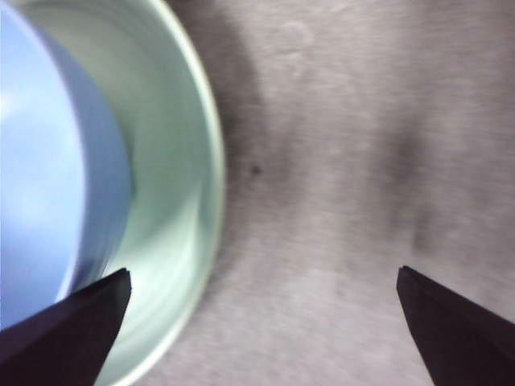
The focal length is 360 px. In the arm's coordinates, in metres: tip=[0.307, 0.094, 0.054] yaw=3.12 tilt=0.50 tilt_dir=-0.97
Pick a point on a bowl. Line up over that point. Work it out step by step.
Bowl: pixel (41, 161)
Where the gripper would land: (285, 265)
Error right in the picture ≈ -0.109 m
Error up in the picture ≈ 0.043 m
Picture right, in the arm's axes = (cos(yaw), sin(yaw)) = (cos(3.12), sin(3.12)) = (-1.000, 0.022)
Picture up, in the arm's axes = (-sin(yaw), cos(yaw)) = (-0.022, -1.000)
Move = error right * picture right + error up * picture up = -0.109 * (-1.000, 0.022) + 0.043 * (-0.022, -1.000) = (0.108, -0.045) m
Target = tip + move = (0.307, 0.094) + (0.108, -0.045) = (0.415, 0.049) m
Distance to move = sqrt(0.108^2 + (-0.045)^2) = 0.117 m
Lined up before the move (within 0.02 m)? 0.117 >= 0.02, so no
